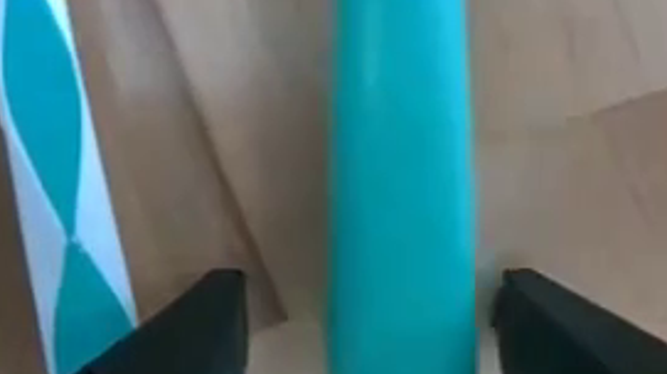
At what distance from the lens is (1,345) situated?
11.3 centimetres

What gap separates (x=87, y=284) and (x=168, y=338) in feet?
0.094

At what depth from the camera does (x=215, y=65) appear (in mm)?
108

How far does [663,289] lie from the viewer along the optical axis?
0.118m

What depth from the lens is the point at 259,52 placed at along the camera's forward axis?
0.108m

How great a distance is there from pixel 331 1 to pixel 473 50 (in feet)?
0.067

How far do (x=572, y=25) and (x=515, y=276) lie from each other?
0.035 m

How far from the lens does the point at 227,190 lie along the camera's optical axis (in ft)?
0.367

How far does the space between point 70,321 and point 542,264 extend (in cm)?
6.6

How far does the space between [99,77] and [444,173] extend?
0.048m

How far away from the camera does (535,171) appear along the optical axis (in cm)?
11.3

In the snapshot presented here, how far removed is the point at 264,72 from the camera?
109 millimetres

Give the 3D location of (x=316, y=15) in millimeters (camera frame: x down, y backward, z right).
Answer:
(-23, -107, -2)

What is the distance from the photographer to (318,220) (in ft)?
0.374

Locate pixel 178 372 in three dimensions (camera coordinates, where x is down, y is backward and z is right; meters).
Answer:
(0.017, -0.074, -0.014)

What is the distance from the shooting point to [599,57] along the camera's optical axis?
109 millimetres

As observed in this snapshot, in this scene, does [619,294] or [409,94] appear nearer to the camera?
[409,94]

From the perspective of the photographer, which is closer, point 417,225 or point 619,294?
point 417,225

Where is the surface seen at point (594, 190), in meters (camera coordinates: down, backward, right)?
(0.000, -0.114, 0.037)
